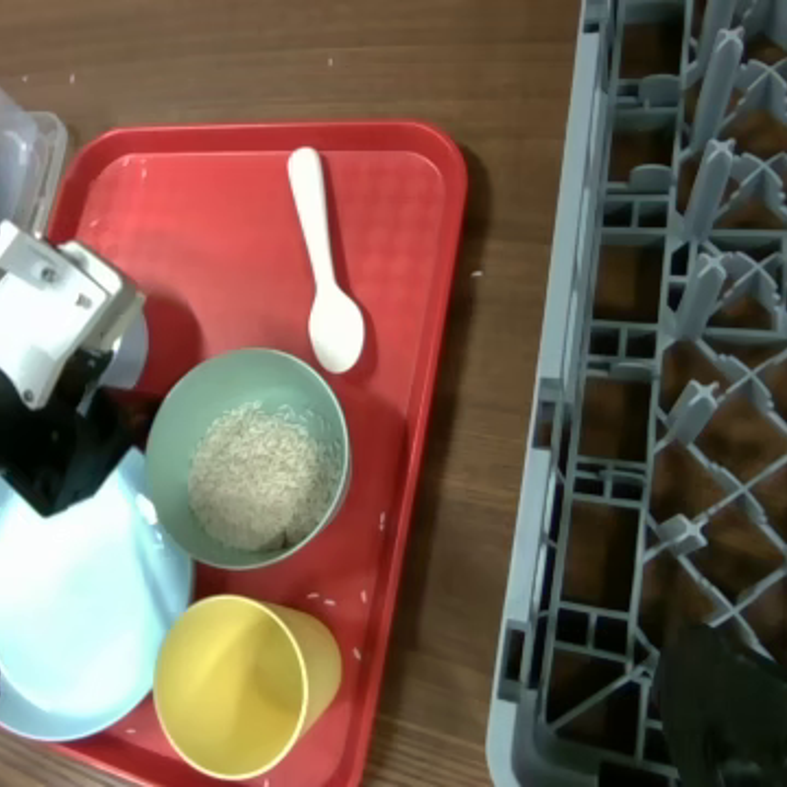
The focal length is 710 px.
Is the green bowl at (248, 374) neither right of the centre nor in the exact middle of the photo?
yes
If the photo were rotated 360 degrees, which side would the plate at (73, 580) end up on, right or left?
left
